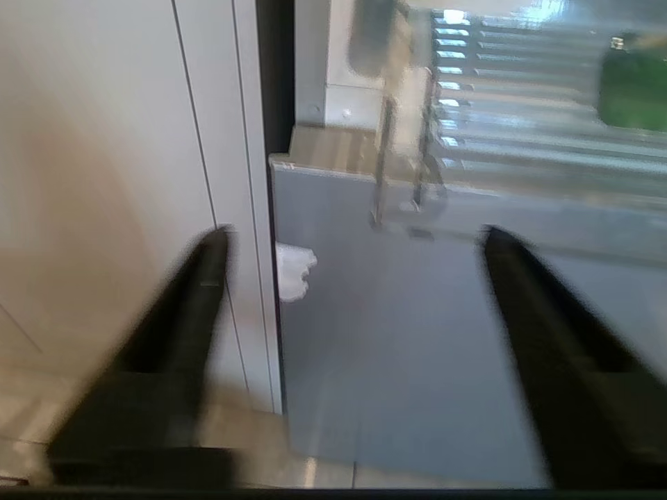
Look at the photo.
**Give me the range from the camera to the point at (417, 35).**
33.9 cm

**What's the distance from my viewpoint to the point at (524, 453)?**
75.9 cm

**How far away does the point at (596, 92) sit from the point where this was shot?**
35.0 cm

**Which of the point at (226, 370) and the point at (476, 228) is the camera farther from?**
The point at (226, 370)

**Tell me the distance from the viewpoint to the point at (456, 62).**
34.9 cm

